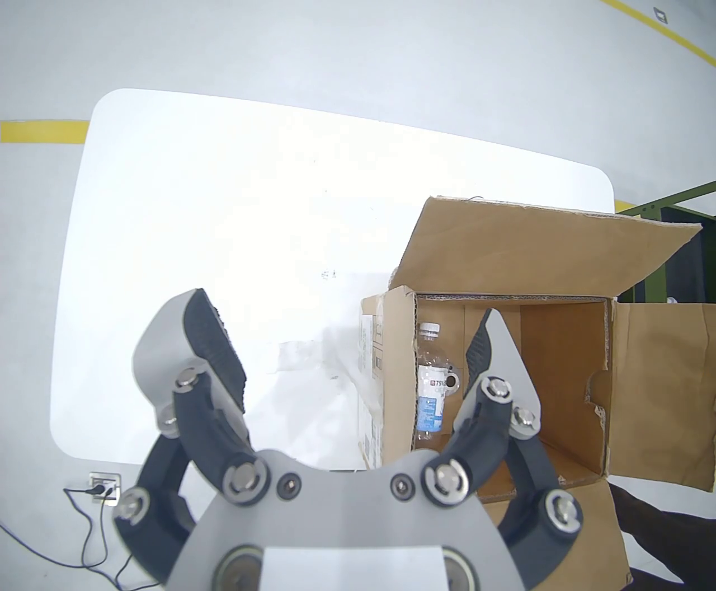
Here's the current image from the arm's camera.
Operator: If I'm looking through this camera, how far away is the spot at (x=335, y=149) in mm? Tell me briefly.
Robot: I'd say 449mm.
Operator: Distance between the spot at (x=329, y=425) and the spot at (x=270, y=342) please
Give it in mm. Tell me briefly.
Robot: 165mm or so.
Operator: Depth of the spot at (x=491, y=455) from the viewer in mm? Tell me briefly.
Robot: 66mm, roughly.
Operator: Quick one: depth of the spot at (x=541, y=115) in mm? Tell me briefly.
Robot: Roughly 1216mm from the viewpoint.
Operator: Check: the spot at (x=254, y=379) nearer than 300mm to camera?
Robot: no
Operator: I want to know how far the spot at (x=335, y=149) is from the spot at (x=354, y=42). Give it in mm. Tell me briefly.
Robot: My estimate is 1057mm.
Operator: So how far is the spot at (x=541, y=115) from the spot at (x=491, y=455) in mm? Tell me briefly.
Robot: approx 1725mm
